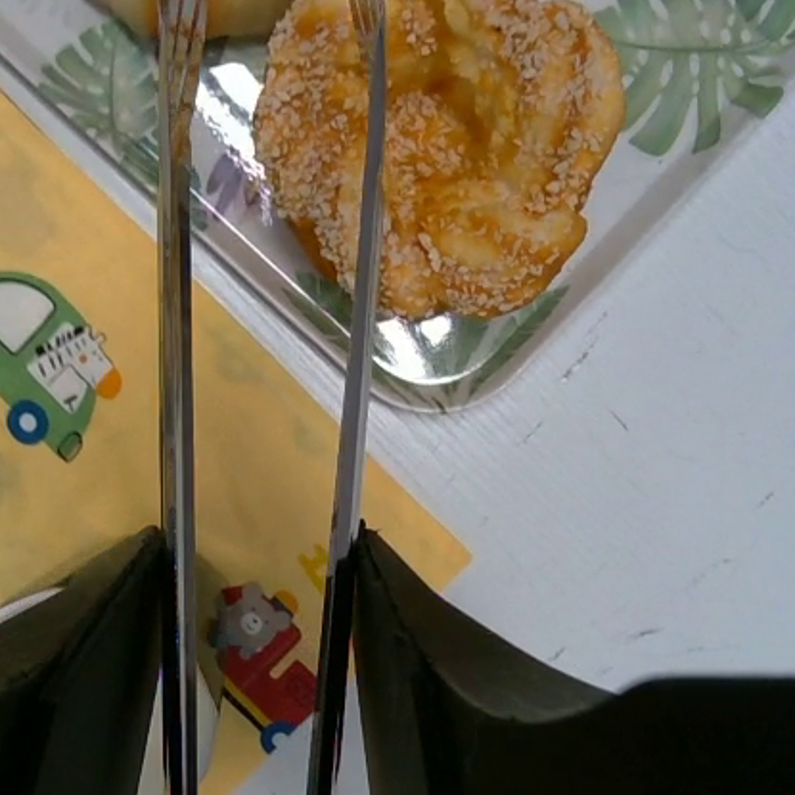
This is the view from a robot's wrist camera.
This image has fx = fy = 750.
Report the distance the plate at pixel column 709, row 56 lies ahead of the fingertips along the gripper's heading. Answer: 24 cm
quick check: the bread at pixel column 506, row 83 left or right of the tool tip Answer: right
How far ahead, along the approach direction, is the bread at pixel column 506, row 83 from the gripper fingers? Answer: 15 cm
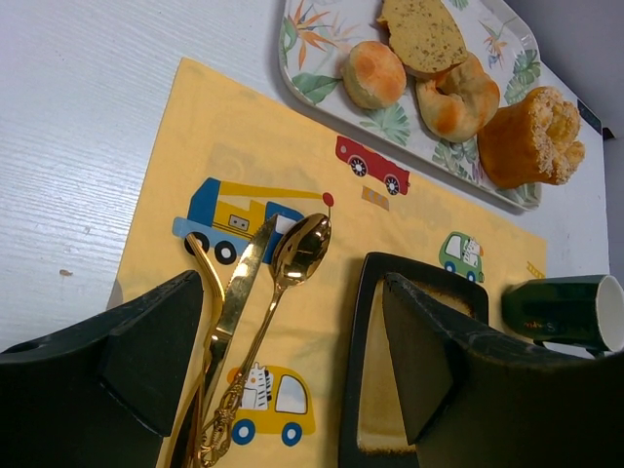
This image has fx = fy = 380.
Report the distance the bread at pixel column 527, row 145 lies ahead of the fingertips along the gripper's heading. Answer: 28 cm
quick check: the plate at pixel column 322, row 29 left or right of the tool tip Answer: right
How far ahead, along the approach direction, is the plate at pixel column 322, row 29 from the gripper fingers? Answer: 31 cm
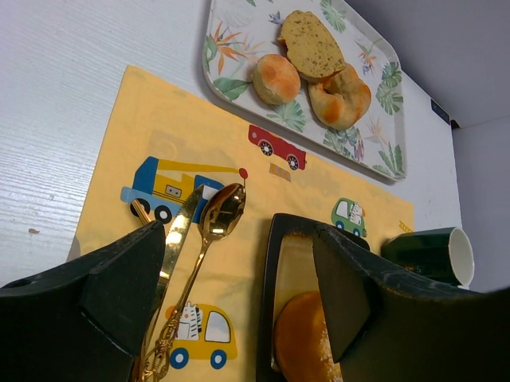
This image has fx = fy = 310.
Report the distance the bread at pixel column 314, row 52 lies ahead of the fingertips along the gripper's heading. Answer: 35 cm
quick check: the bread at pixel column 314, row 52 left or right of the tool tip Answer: right
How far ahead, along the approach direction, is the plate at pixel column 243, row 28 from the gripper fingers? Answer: 36 cm
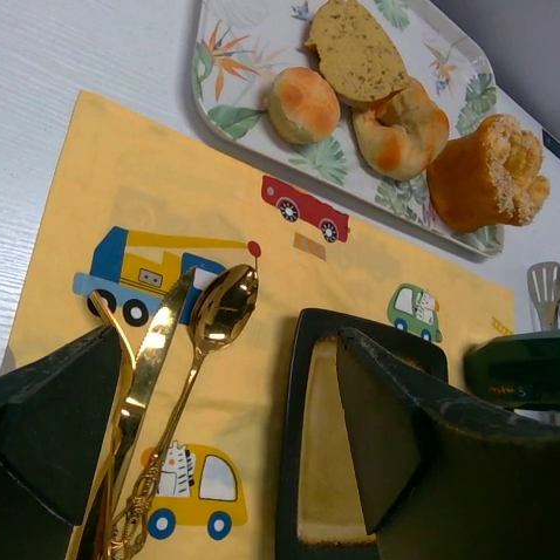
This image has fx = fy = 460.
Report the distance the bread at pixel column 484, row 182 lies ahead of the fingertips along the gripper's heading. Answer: 29 cm
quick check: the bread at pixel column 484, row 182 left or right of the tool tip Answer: right
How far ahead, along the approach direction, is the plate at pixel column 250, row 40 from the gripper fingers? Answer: 34 cm
